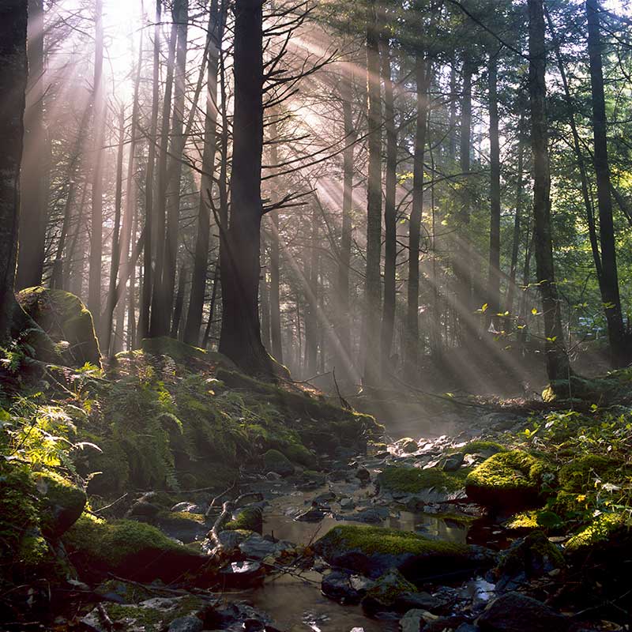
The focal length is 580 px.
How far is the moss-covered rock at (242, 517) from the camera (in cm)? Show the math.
Opposite edges: (227, 523), (263, 522)
Real size: about 29.7 cm
Size in the image = sqrt((263 - 227)^2 + (523 - 522)^2) = 36 px
Distance from the camera = focal length * real size / size in the image = 580 * 29.7 / 36 = 478.5 cm
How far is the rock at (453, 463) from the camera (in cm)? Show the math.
Opposite edges: (442, 462), (464, 462)
Real size: about 25.5 cm
Size in the image = 464 - 442 = 22 px
Distance from the camera = focal length * real size / size in the image = 580 * 25.5 / 22 = 672.3 cm
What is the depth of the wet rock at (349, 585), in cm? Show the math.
Opposite edges: (320, 583), (365, 594)
Real size: about 28.7 cm
Size in the image = sqrt((365 - 320)^2 + (594 - 583)^2) = 46 px
Distance from the camera = focal length * real size / size in the image = 580 * 28.7 / 46 = 361.9 cm
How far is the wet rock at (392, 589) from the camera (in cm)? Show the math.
Opposite edges: (364, 611), (404, 578)
Real size: about 31.2 cm
Size in the image = sqrt((404 - 364)^2 + (611 - 578)^2) = 52 px
Distance from the camera = focal length * real size / size in the image = 580 * 31.2 / 52 = 348.0 cm
